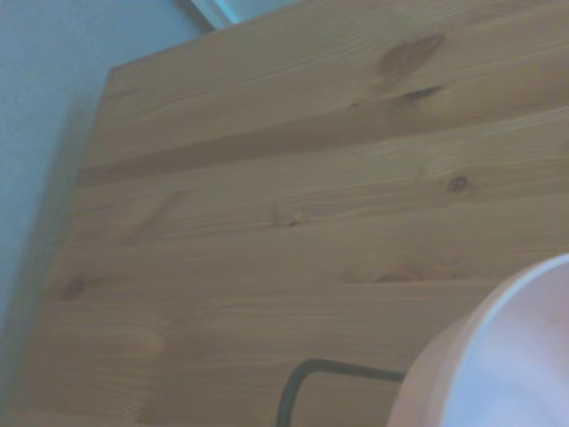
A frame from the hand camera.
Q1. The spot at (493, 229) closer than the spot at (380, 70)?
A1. Yes

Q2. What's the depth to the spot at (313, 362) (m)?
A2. 0.331 meters

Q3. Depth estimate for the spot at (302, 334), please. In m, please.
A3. 0.344 meters

